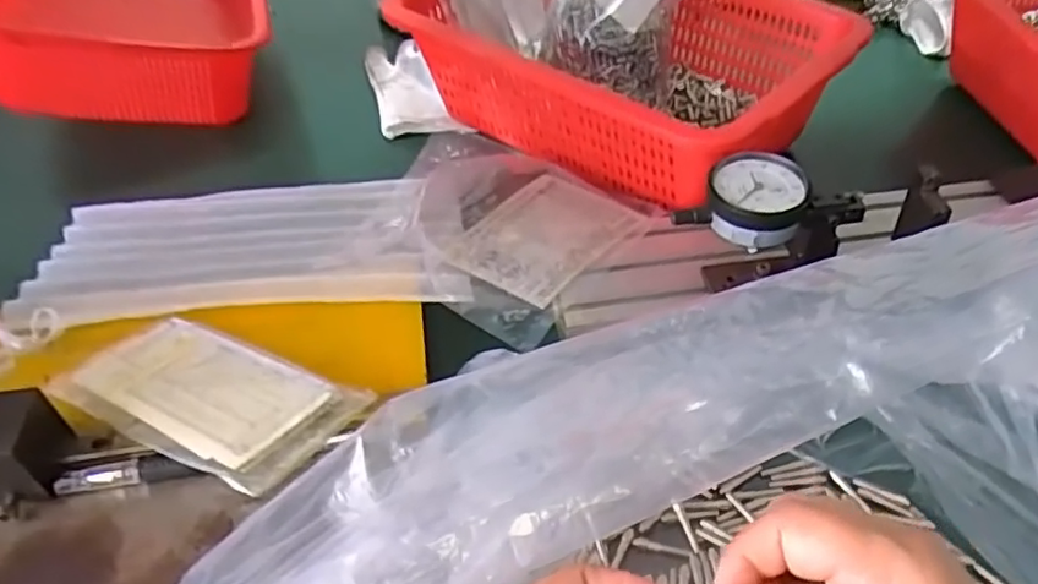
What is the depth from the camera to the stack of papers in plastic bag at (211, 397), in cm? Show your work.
Edges: (46, 389), (376, 399)
Actual span across the view ≈ 16.4 cm
Span in pixels = sqrt((376 - 46)^2 + (399 - 389)^2) = 330 px
Focal length ≈ 750 px
Distance from the camera = focal length * actual span / span in pixels = 750 * 16.4 / 330 = 37.3 cm
